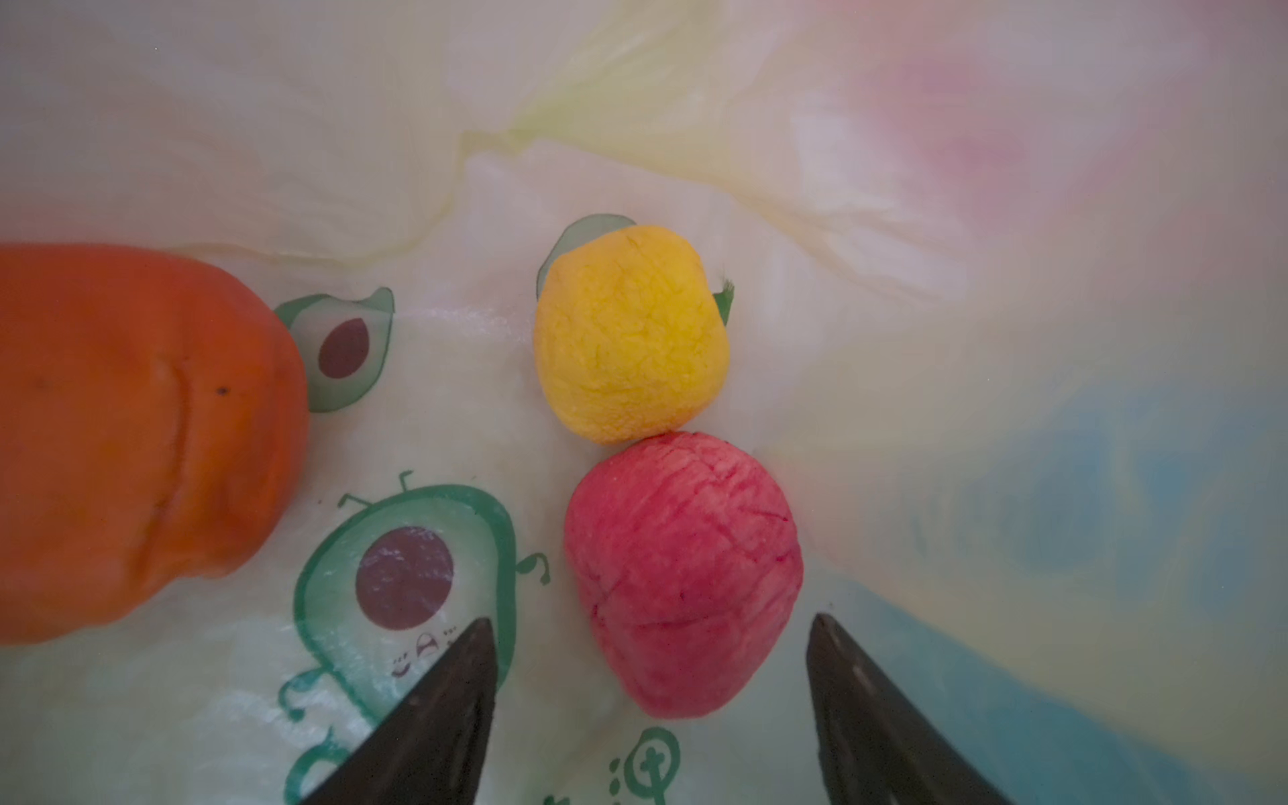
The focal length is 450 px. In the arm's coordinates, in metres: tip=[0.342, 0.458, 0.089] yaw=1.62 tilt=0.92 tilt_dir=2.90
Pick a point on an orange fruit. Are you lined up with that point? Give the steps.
Orange fruit: at (133, 440)
Spot straight below the gripper: (615, 632)
Gap right in the picture ≈ -0.097 m
Gap up in the picture ≈ 0.035 m
Picture right, in the arm's axes = (cos(yaw), sin(yaw)) = (cos(1.62), sin(1.62)) = (-0.049, 0.999)
Picture up, in the arm's axes = (-sin(yaw), cos(yaw)) = (-0.999, -0.049)
Move = gap right × picture right + gap up × picture up = -0.097 × (-0.049, 0.999) + 0.035 × (-0.999, -0.049) = (-0.030, -0.099) m
New position = tip + move = (0.342, 0.458) + (-0.030, -0.099) = (0.312, 0.359) m
Length of the move = √((-0.030)² + (-0.099)²) = 0.103 m
Lined up (within 0.02 m)? 0.103 ≥ 0.02, so no
